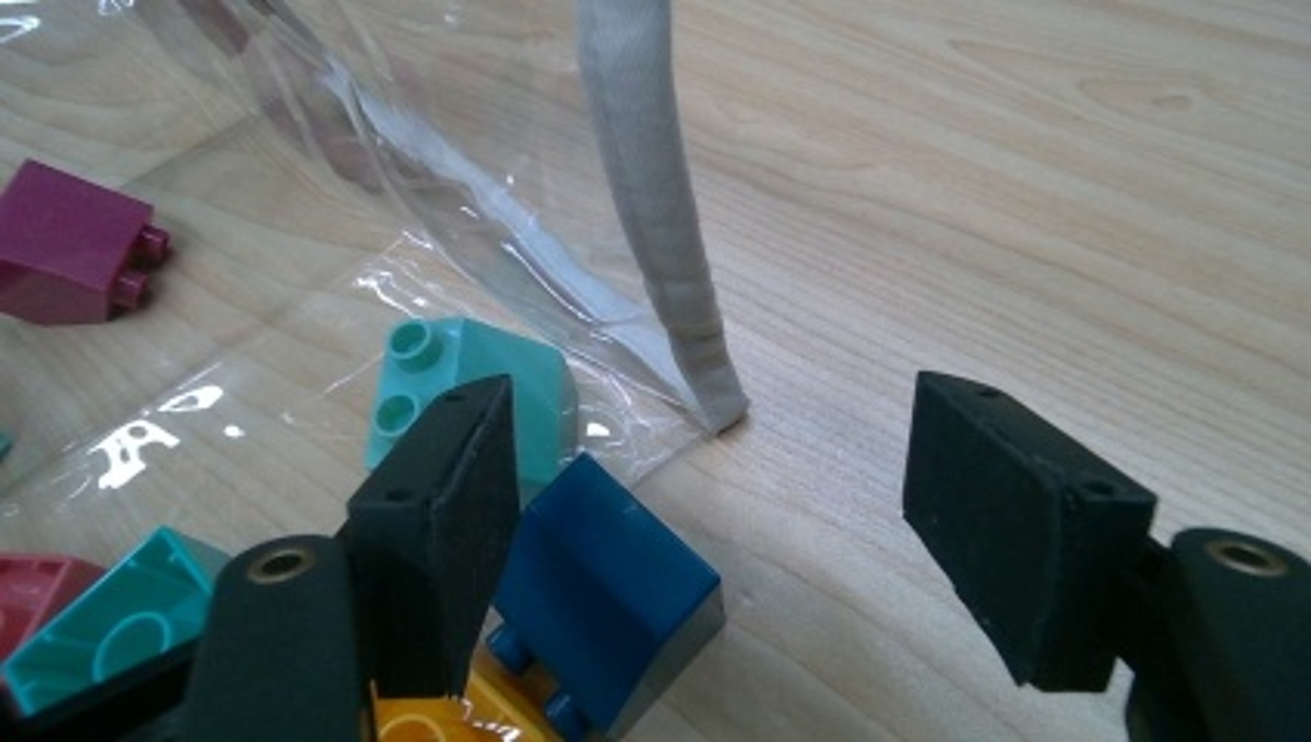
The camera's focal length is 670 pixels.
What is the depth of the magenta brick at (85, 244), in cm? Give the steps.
True size ≈ 3.8 cm
Edge pixels: (85, 180), (85, 323)
Size in the image = 323 - 180 = 143 px
Depth = focal length * true size / size in the image = 670 * 3.8 / 143 = 17.8 cm
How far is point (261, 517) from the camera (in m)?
0.149
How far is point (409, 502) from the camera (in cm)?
6.5
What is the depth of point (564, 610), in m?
0.105
